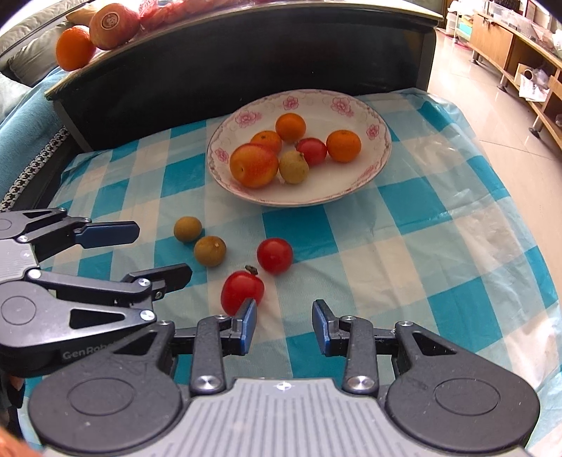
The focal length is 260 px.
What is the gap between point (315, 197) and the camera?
225mm

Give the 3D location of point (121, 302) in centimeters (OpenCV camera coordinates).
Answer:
(-8.1, 2.9, 11.0)

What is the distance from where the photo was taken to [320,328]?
106 mm

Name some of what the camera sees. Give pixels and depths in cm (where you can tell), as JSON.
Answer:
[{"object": "red-orange apple", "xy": [254, 165], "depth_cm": 21.4}, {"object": "dark glass-topped table", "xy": [246, 52]}, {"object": "tiled floor", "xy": [491, 105]}, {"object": "white floral plate", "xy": [368, 175], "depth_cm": 20.1}]

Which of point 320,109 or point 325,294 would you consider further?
point 320,109

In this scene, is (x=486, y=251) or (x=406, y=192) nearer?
(x=486, y=251)

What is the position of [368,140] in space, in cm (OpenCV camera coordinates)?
(8.6, -10.6, 24.3)

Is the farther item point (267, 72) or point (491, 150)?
point (491, 150)

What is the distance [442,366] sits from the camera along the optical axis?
5.7 cm

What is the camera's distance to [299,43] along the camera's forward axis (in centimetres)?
25.1

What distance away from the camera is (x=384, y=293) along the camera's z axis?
0.185 metres

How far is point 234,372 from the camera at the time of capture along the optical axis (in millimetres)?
173

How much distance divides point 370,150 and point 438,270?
0.425 ft

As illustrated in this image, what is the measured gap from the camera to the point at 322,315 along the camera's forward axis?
112 millimetres

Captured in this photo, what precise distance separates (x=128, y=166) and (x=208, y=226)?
7.38 inches

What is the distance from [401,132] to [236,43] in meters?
0.227

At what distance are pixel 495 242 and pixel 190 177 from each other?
320mm

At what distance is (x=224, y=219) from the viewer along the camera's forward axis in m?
0.242
